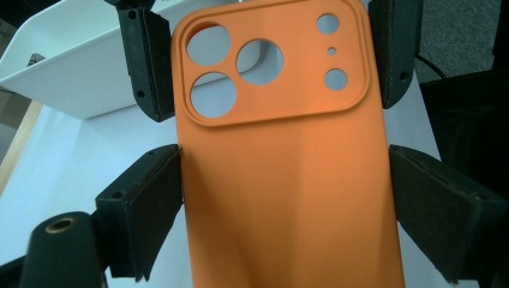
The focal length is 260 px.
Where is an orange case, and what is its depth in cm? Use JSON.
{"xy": [291, 216], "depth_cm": 8.4}
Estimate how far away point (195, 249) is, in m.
0.086
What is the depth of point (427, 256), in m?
0.068
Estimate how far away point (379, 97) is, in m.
0.084
